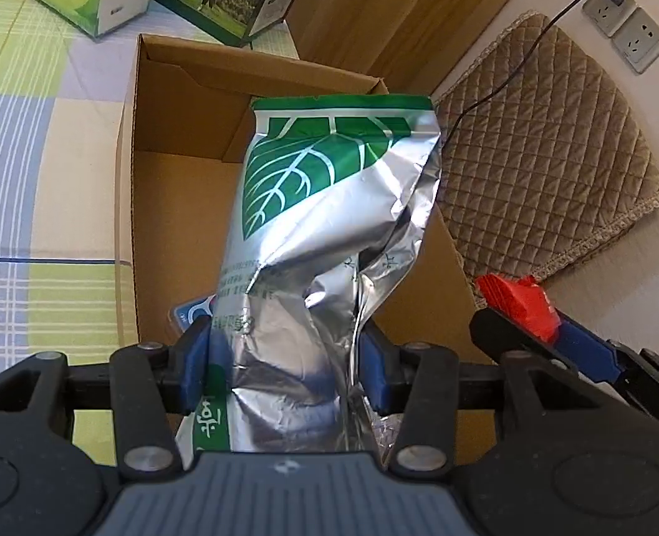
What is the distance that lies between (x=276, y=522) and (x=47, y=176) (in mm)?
374

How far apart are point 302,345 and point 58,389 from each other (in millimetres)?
67

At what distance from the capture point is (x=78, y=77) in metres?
0.384

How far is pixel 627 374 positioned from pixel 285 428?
0.579ft

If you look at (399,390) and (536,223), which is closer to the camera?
(399,390)

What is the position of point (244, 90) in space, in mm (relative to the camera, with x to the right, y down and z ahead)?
(-66, -140, 346)

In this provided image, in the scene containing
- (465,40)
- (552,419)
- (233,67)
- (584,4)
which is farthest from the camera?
(465,40)

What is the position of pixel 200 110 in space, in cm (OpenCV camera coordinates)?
(-10.5, -12.8, 35.5)

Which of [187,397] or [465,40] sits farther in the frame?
[465,40]

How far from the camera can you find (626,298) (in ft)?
2.156

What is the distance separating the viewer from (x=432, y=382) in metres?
0.088

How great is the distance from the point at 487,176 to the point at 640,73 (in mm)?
337

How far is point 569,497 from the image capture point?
0.054 m

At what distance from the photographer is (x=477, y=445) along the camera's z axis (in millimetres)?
281

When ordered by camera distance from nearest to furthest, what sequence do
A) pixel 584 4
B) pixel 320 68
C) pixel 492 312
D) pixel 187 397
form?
pixel 187 397, pixel 492 312, pixel 320 68, pixel 584 4

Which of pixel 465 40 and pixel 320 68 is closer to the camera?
pixel 320 68

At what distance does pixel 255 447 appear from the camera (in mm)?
119

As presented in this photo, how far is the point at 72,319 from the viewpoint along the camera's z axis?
0.298m

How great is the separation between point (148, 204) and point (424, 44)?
69.7 cm

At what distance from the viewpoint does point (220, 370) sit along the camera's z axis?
12.8cm

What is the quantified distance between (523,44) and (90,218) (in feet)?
2.414

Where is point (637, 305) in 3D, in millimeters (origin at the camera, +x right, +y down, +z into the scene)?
(505, 76, 641)

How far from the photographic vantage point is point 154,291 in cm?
33.7
